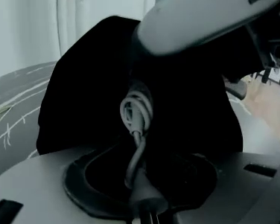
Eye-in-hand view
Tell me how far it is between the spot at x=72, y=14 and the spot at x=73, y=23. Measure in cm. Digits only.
5.3
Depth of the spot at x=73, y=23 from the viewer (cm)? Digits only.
44.5
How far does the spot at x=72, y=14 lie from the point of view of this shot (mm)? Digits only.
407
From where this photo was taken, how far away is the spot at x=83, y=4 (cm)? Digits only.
38.6
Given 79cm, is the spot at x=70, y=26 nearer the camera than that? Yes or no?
yes
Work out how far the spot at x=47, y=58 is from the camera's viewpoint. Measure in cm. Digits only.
50.2
